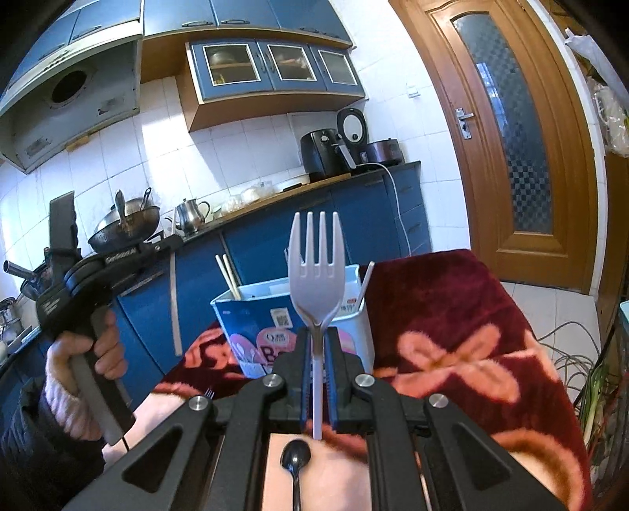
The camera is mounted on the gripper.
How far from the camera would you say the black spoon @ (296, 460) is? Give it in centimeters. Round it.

17 centimetres

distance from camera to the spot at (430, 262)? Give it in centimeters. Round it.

46 centimetres

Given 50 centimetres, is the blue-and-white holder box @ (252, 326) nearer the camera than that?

yes

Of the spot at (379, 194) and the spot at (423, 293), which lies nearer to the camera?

the spot at (423, 293)

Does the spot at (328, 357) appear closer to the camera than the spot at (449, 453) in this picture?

no

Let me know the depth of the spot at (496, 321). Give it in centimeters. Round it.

24 centimetres

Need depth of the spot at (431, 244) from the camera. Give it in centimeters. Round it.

150 centimetres

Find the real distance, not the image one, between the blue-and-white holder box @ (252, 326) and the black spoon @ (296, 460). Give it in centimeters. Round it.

15 centimetres

